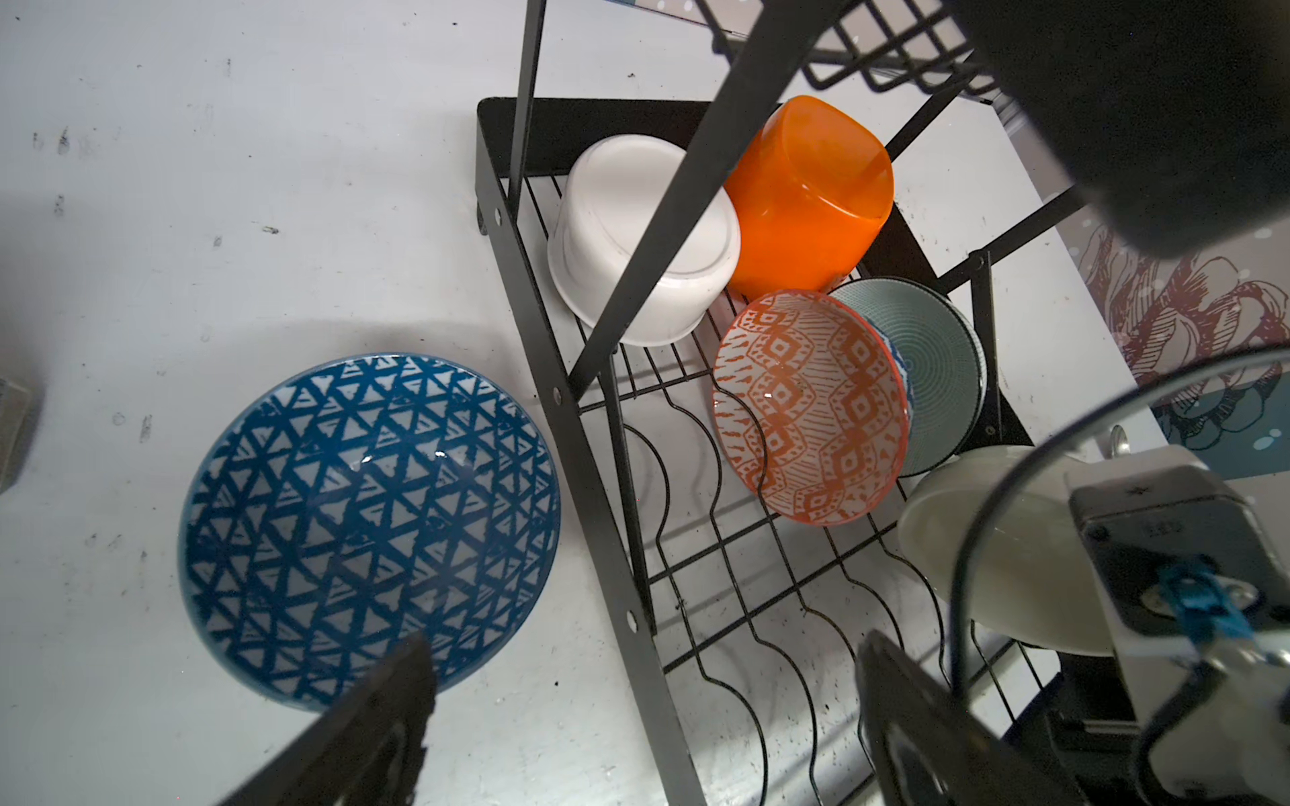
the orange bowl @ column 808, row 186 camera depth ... 25.6 centimetres
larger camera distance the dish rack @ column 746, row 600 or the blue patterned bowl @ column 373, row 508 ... the dish rack
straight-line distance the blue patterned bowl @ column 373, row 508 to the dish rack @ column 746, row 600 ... 20.1 centimetres
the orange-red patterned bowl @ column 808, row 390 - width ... 10.9 centimetres
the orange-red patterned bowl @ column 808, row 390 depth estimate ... 27.1 centimetres
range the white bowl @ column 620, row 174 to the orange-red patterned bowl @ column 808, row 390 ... 15.7 centimetres
